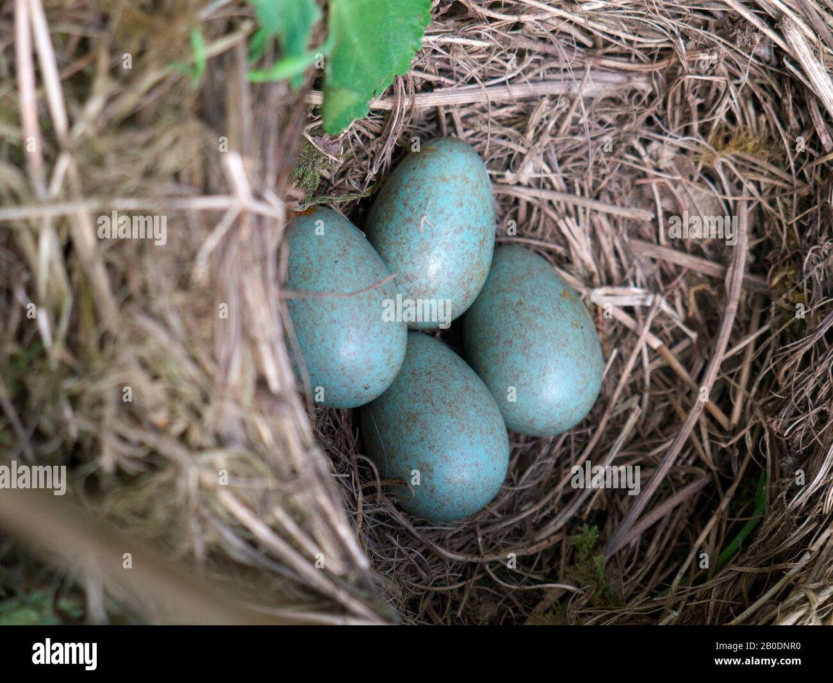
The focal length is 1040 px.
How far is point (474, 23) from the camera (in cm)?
15.4
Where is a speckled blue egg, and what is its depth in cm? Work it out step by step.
Location: (344, 321)
Edges: (316, 207), (362, 403)
Size in pixels = √((362 - 316)² + (403 - 207)²) = 201 px
True size ≈ 2.8 cm
Depth = focal length × true size / size in pixels = 1040 × 2.8 / 201 = 14.5 cm
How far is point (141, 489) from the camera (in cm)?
11.0
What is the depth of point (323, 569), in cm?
11.6
